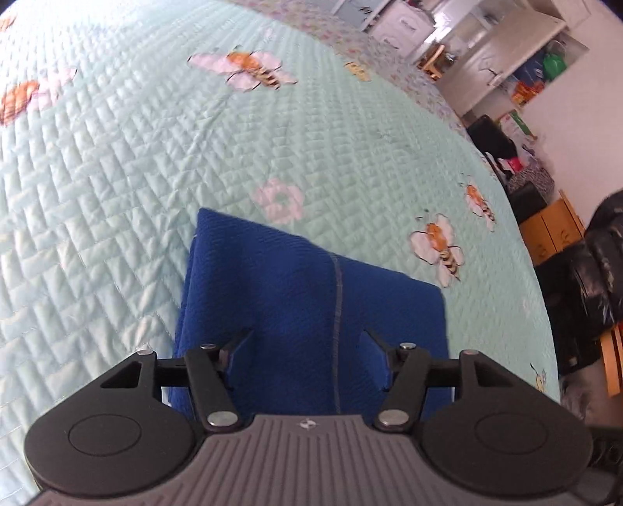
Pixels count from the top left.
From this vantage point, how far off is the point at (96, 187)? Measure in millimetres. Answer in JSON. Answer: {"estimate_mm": 168}
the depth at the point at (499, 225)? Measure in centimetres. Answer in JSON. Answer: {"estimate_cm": 61.2}
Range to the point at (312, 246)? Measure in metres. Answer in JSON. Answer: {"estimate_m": 0.206}
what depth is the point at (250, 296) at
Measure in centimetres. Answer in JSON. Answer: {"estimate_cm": 16.5}
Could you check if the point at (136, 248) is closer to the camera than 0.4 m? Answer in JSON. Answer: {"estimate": true}
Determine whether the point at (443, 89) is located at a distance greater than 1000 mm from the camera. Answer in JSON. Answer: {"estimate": true}
